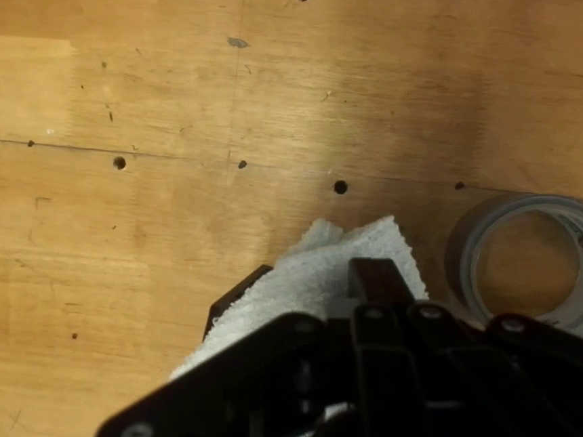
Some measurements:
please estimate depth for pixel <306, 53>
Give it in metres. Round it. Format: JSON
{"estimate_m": 0.33}

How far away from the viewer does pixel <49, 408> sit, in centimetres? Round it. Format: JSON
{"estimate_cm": 37}

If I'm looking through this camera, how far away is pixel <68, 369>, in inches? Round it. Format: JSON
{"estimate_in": 15}

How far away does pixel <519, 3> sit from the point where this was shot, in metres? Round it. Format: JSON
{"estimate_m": 0.32}

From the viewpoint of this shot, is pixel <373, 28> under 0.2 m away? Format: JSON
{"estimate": false}

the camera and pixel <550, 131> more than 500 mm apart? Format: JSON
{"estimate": false}

